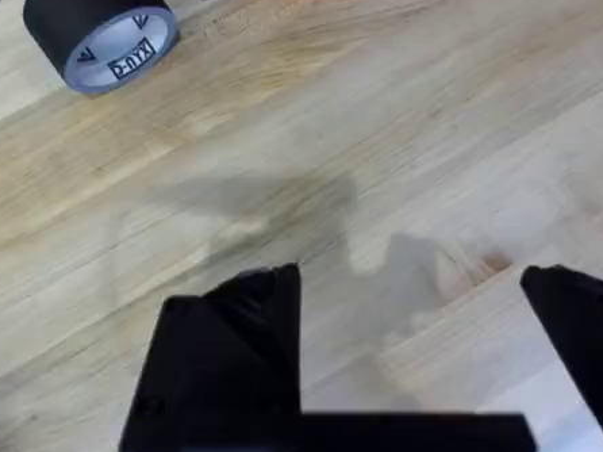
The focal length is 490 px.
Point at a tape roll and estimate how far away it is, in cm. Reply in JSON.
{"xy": [125, 41], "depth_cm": 40.0}
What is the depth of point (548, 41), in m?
0.427
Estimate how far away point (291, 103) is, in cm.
41.6
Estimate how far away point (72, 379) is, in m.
0.405
